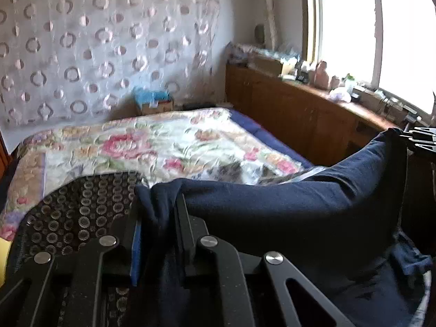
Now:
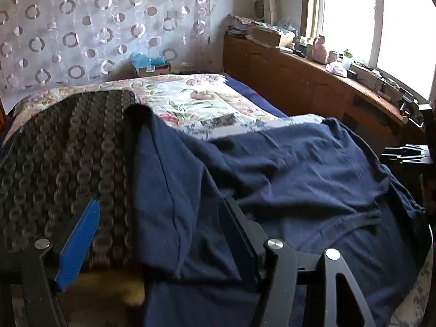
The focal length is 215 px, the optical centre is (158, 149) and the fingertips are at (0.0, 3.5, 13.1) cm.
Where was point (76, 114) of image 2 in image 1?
[84, 202]
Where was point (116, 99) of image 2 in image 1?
[123, 186]
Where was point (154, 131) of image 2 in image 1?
[170, 236]
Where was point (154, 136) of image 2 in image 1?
[172, 241]
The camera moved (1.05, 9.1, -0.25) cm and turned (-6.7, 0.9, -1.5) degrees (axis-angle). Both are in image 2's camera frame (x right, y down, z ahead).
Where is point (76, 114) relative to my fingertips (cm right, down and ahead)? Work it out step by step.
Same point in image 1: (84, 202)
Lens distortion: too large to triangulate
Estimated depth: about 28.0 cm
Right of the camera: about -11.4 cm
Down from the camera: about -4.9 cm
From the fingertips = (right, down, depth) - fingertips = (-11.4, -4.9, 28.0) - (0.0, 3.5, 13.1) = (-11.4, -8.4, 14.9) cm
If I closed now, would that point be between the fingertips? no
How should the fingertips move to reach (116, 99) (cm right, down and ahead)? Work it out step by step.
Same point in image 1: (123, 186)
Lens distortion: small
With the camera's turn undone = (123, 186) rotated by (6.7, -0.9, 1.5) degrees = (119, 160)
Parallax in y = 160 - 99 = 61 px
Pixels from centre = 160 - 149 = 11 px
Depth = (focal length * move down - pixels from centre * move ahead) / parallax = (215 * 9.1 - 11 * (-0.25)) / 61 = (1956.5 - (-2.75)) / 61 = 1959.25 / 61 = 32.1 cm
Right of the camera: about -6.4 cm
Down from the camera: about -7.6 cm
From the fingertips = (right, down, depth) - fingertips = (-6.4, -7.6, 32.1) - (0.0, 3.5, 13.1) = (-6.4, -11.1, 19.0) cm
If I closed now, would that point be between the fingertips? no
